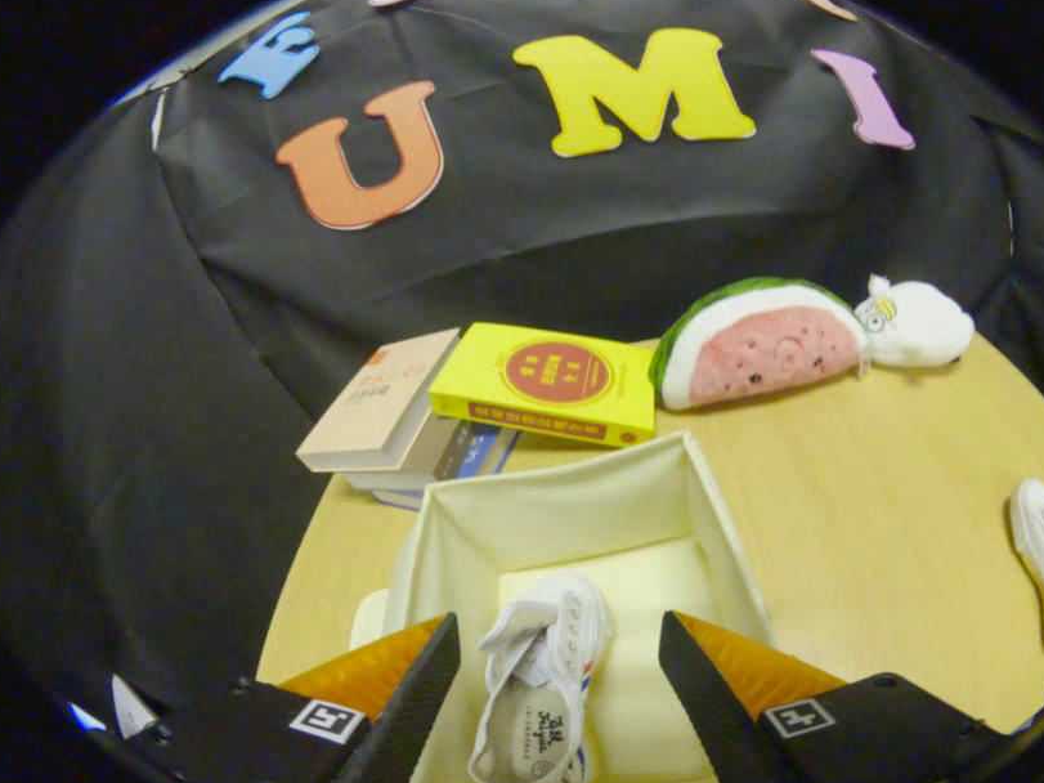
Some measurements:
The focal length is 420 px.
- Taking x as the pixel column, increasing rightward, which object would argmin over x return: the yellow book or the small white plush seen at (909, 332)? Format: JSON
- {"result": "the yellow book"}
- Would a hand coming straight in from the right edge of the frame pass the small white plush seen at (909, 332)'s horizontal position before reaching the yellow book's? Format: JSON
- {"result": "yes"}
